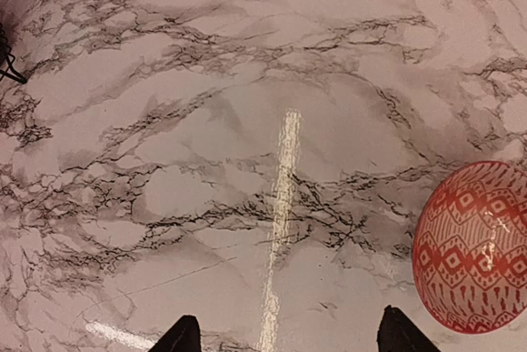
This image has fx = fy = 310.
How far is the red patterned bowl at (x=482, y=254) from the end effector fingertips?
About 19.9 cm.
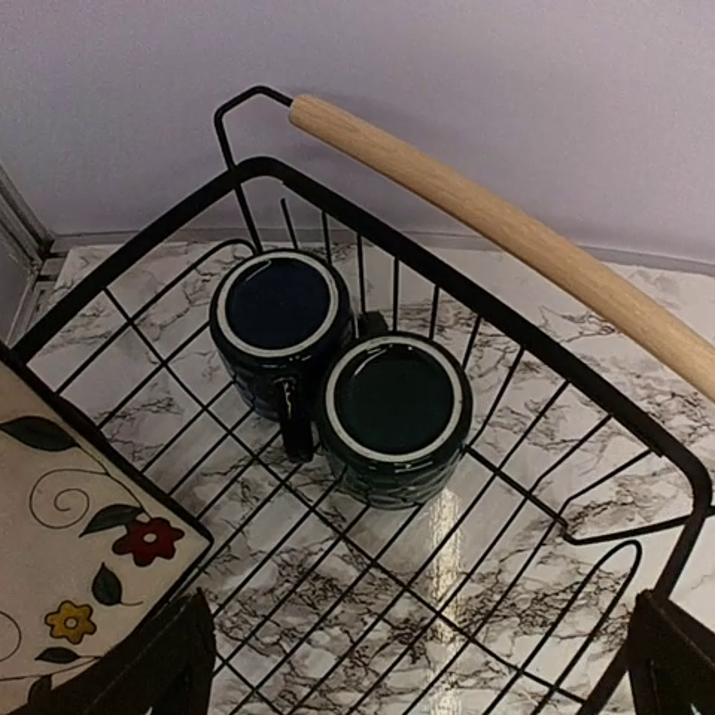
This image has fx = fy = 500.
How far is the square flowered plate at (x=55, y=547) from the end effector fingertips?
About 24.2 cm.
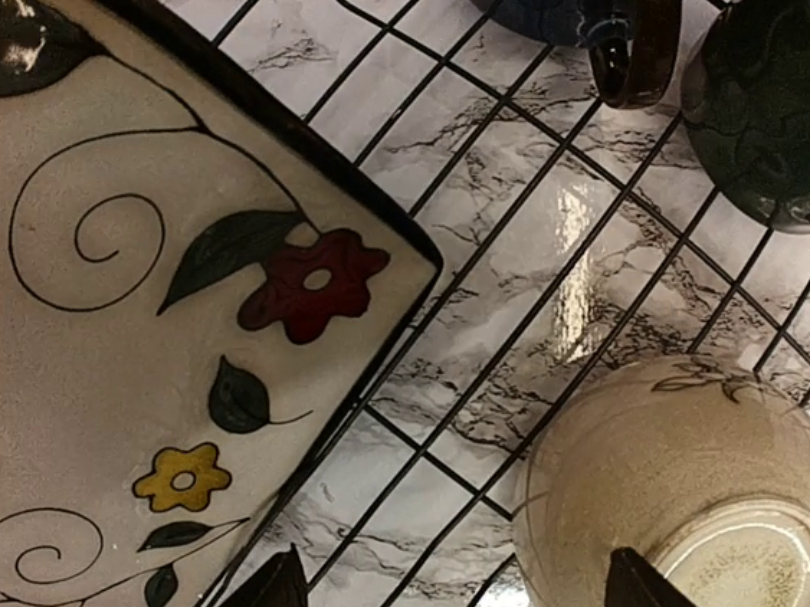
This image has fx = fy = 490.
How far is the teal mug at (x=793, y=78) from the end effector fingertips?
About 14.0 cm.
